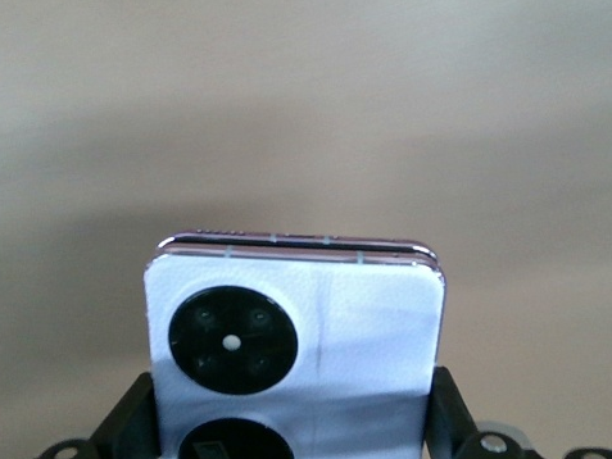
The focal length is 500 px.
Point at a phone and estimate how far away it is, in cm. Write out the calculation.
Pixel: (294, 344)
Endpoints: (152, 369), (433, 369)
Span in the image = 433 - 152 = 281 px
Actual span ~ 7.1 cm
Depth = focal length * actual span / span in the image = 500 * 7.1 / 281 = 12.6 cm
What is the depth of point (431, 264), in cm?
12.0
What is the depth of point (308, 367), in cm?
12.4
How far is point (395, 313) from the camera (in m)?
0.120
